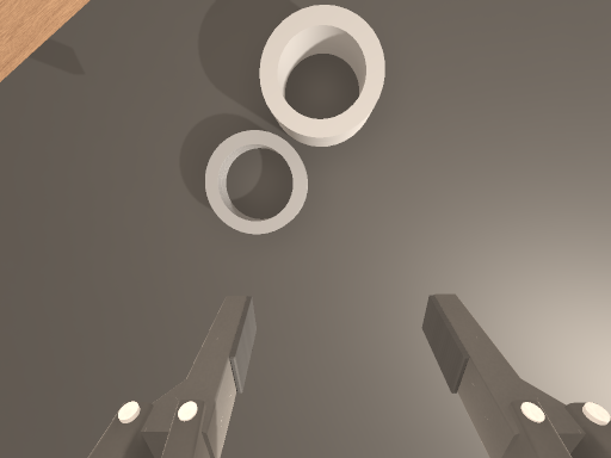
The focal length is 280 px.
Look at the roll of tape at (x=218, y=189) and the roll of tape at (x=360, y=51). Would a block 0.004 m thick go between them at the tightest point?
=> yes
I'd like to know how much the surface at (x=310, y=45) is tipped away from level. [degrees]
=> roughly 90°
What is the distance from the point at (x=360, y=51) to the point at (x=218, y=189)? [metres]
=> roughly 0.180 m
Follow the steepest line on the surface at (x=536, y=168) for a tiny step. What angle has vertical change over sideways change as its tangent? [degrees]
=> roughly 0°
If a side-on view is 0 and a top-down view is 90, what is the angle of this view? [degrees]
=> roughly 82°
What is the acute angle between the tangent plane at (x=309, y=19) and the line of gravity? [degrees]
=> roughly 89°
